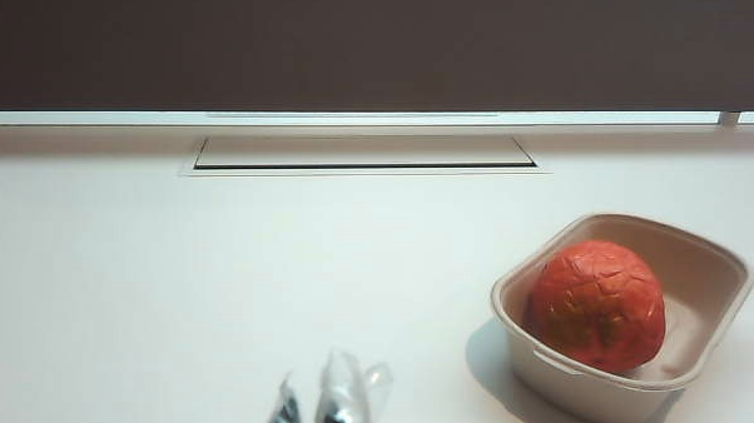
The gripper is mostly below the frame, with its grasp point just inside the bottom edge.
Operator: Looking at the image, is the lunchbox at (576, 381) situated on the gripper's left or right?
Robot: Right
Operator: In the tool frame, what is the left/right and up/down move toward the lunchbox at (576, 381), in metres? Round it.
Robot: 0.12 metres right; 0.14 metres down
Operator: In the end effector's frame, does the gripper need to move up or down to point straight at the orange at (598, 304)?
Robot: Down
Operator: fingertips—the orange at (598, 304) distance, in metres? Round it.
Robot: 0.26 metres
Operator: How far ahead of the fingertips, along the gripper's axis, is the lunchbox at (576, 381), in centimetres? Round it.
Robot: 14 centimetres
